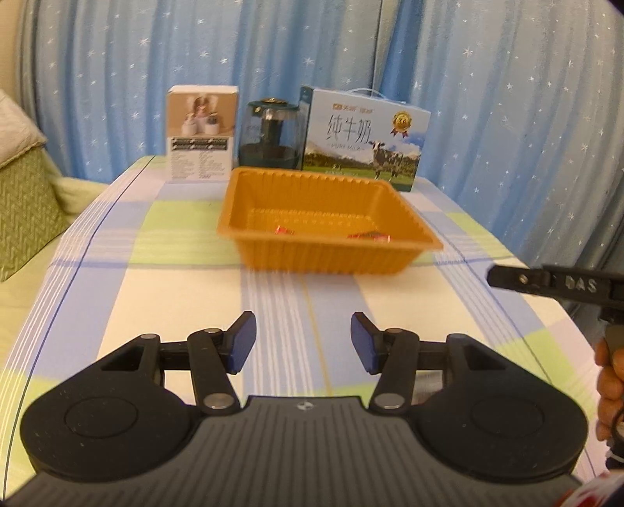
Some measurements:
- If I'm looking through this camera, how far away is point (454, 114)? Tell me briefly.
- Somewhere near 709 millimeters.
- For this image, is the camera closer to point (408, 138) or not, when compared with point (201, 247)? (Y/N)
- N
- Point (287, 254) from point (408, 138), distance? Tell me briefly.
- Just about 430 millimeters.
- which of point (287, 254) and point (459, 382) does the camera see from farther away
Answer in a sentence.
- Point (287, 254) is farther.
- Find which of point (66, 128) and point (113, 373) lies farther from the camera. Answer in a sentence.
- Point (66, 128) is more distant.
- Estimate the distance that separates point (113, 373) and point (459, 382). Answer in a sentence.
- The distance is about 92 millimeters.
